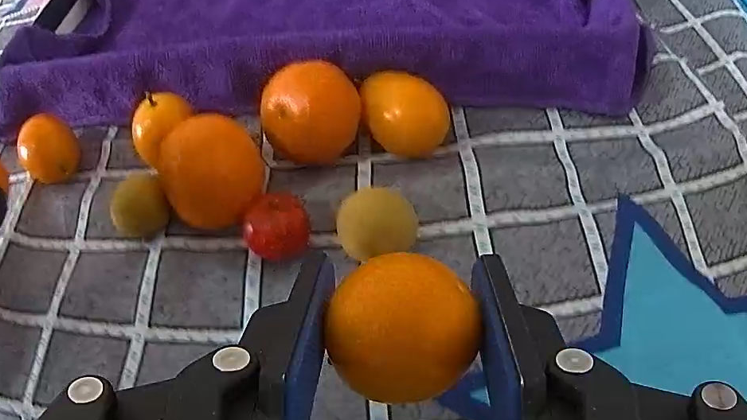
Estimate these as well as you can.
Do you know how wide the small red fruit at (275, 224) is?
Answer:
2.4 cm
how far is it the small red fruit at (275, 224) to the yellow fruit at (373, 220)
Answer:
3.4 cm
